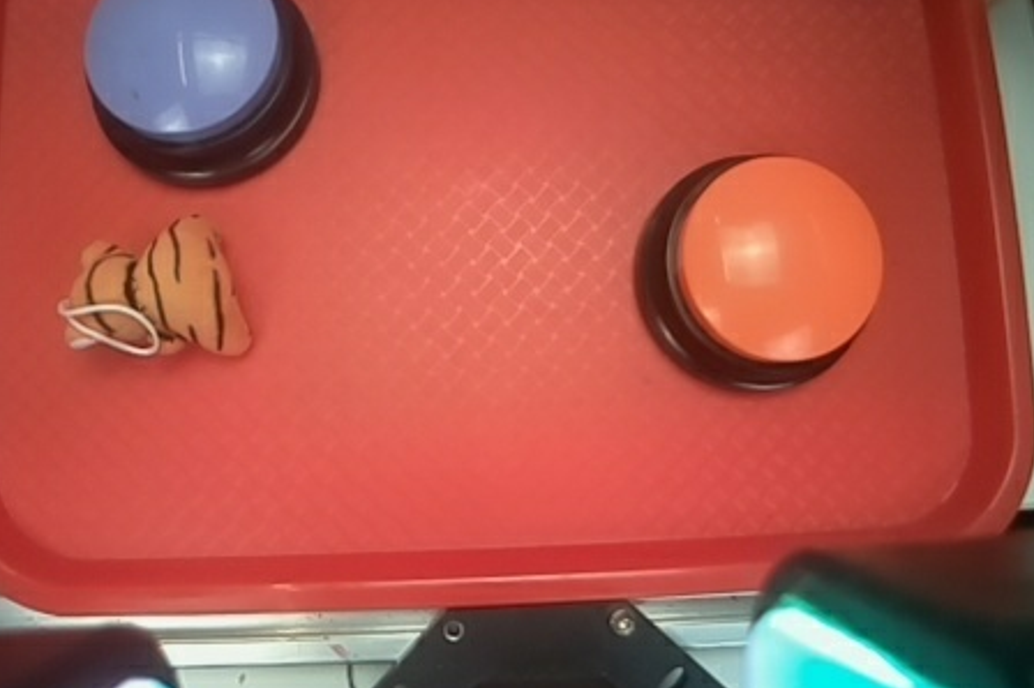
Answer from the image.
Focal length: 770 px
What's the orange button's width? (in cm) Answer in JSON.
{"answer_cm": 7.1}
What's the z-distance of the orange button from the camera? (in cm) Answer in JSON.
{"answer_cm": 26.0}
